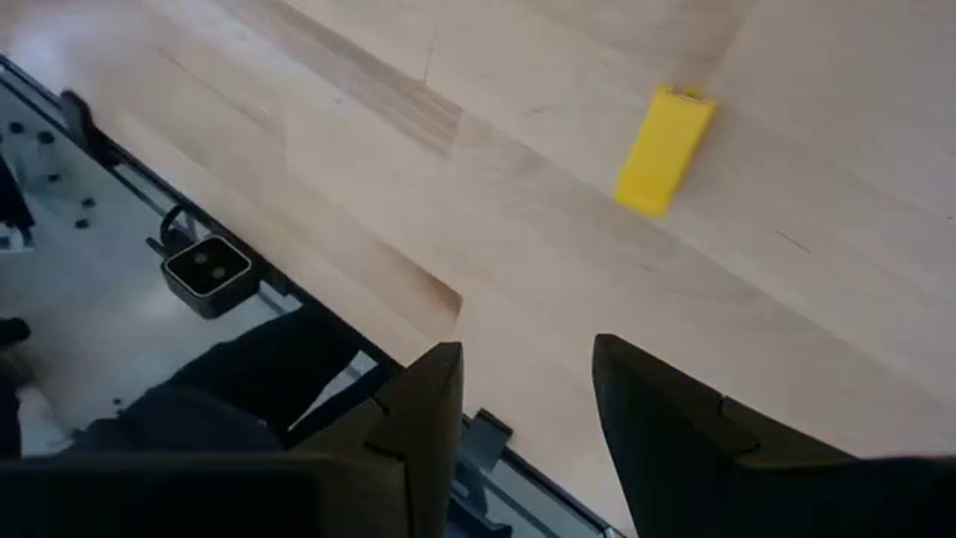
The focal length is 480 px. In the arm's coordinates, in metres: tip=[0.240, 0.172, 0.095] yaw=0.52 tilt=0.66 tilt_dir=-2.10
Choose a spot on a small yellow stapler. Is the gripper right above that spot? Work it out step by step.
Small yellow stapler: pixel (663, 147)
Where the gripper would land: (641, 209)
Offset right in the picture ≈ 0.001 m
Offset up in the picture ≈ 0.022 m
Picture right, in the arm's axes = (cos(yaw), sin(yaw)) = (cos(0.52), sin(0.52)) = (0.868, 0.497)
Picture up, in the arm's axes = (-sin(yaw), cos(yaw)) = (-0.497, 0.868)
Move = offset right × picture right + offset up × picture up = 0.001 × (0.868, 0.497) + 0.022 × (-0.497, 0.868) = (-0.010, 0.020) m
Target = tip + move = (0.240, 0.172) + (-0.010, 0.020) = (0.230, 0.192) m
Distance to move = √((-0.010)² + 0.020²) = 0.022 m
Lined up (within 0.02 m)? 0.022 ≥ 0.02, so no
